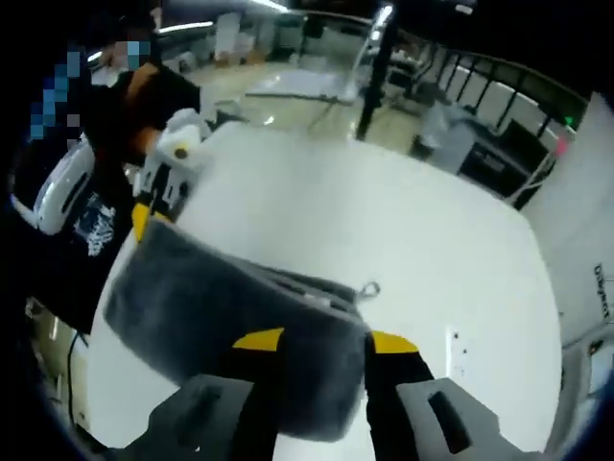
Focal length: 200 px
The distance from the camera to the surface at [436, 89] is 132 inches.
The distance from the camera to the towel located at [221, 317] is 8 inches.
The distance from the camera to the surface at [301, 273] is 11 inches.
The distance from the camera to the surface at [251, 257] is 11 inches.
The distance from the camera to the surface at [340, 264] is 11 inches.
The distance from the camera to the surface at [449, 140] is 63 inches.
